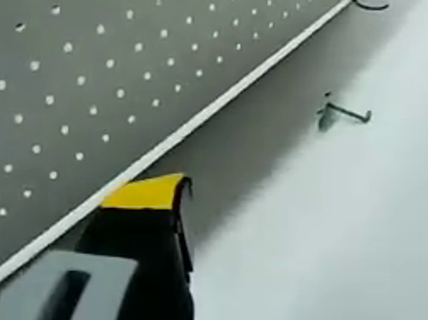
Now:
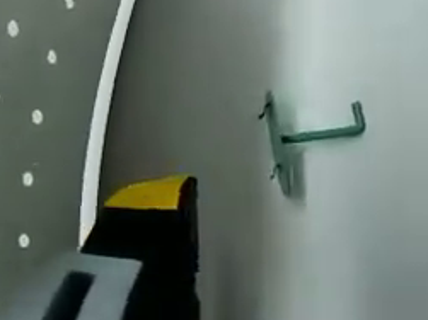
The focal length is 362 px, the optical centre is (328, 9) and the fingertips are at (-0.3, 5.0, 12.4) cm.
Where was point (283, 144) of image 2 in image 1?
[328, 107]
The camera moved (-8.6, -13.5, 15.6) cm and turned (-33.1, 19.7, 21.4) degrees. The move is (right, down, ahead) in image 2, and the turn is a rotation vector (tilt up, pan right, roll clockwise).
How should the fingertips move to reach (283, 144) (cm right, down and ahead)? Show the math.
Same point in image 1: (328, 107)
Lens distortion: small
Without the rotation = (328, 107) rotated by (33.1, -19.7, -21.4) degrees = (194, -88)
Shift in y = -88 - 144 = -232 px
Pixels from centre = -88 - 9 = -97 px
Depth = (focal length · move down - pixels from centre · move ahead) / shift = (362 · (-13.5) - (-97) · 15.6) / (-232) = (-4887 - (-1513.2)) / (-232) = -3373.8 / (-232) = 14.5 cm
Right of the camera ≈ -1.9 cm
Down from the camera ≈ 5.8 cm
From the fingertips = (right, down, depth) - fingertips = (-1.9, 5.8, 14.5) - (-0.3, 5.0, 12.4) = (-1.6, 0.8, 2.1) cm
Between the fingers? no
